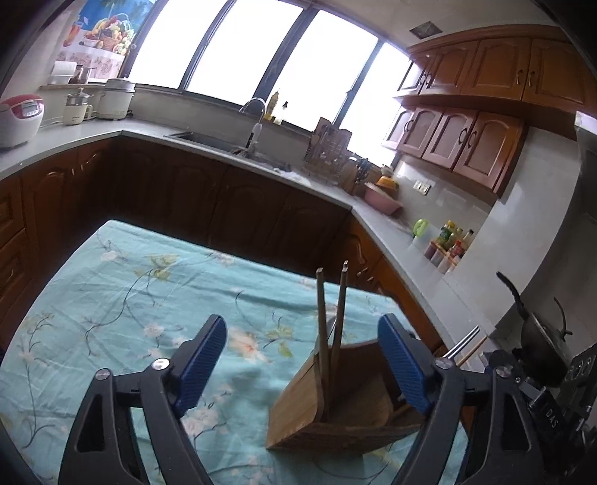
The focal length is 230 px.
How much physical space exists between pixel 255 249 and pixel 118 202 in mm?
926

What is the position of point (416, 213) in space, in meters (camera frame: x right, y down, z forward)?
(0.879, -0.311, 1.578)

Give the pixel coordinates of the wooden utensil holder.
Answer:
[336,407]

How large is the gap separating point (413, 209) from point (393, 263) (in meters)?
0.983

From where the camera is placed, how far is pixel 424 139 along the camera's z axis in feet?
4.075

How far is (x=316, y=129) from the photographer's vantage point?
1413mm

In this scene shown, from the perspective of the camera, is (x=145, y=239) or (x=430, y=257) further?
(x=430, y=257)

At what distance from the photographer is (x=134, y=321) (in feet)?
0.784

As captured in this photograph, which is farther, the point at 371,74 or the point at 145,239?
the point at 371,74

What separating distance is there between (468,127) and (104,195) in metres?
2.166

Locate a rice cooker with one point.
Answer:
(19, 119)

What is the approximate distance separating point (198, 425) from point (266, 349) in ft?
0.492

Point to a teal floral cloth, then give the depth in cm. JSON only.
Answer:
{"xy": [123, 299], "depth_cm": 25.4}

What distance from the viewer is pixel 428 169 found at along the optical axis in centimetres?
147.1

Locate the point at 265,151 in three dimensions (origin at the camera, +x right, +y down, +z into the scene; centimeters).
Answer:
(-25.1, -76.2, 157.3)

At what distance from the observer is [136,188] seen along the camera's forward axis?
40.91 inches

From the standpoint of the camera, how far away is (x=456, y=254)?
1049 millimetres

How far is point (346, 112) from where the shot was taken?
1504 mm

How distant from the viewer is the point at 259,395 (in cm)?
24.3

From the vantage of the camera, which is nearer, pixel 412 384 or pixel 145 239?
pixel 412 384
